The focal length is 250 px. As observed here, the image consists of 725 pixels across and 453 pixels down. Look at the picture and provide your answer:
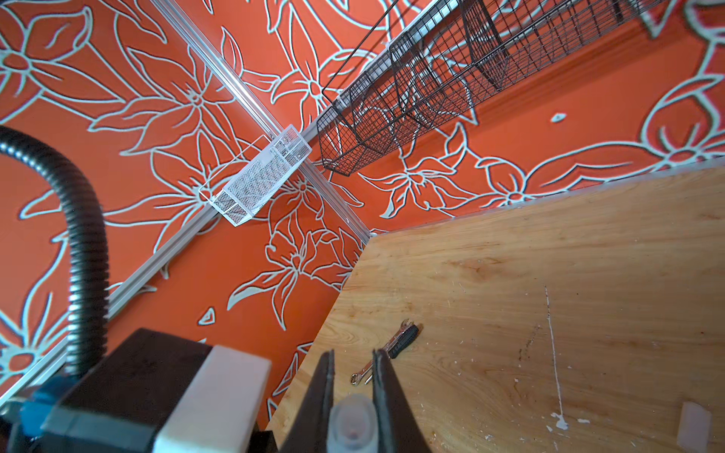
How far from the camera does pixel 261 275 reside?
2.323ft

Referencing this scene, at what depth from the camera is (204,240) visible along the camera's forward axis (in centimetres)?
63.7

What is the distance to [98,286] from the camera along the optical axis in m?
0.088

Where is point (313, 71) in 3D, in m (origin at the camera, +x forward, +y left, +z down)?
(0.603, 0.096, -0.327)

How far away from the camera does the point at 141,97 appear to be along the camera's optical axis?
23.91 inches

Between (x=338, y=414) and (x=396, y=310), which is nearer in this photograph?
(x=338, y=414)

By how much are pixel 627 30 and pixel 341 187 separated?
675mm

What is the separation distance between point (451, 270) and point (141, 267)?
0.657 meters

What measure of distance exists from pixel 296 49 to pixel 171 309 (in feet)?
2.047

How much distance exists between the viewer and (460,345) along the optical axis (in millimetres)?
421

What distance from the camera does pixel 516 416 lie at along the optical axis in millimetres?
312

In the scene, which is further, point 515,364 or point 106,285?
point 515,364

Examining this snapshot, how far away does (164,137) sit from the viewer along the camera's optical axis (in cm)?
62.3

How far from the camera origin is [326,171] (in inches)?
32.94

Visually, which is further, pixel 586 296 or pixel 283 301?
pixel 283 301

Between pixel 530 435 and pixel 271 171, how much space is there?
2.157 feet

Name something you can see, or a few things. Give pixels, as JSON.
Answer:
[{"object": "clear cap", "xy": [352, 426]}]

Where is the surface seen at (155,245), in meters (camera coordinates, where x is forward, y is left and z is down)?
(0.575, 0.449, 0.057)
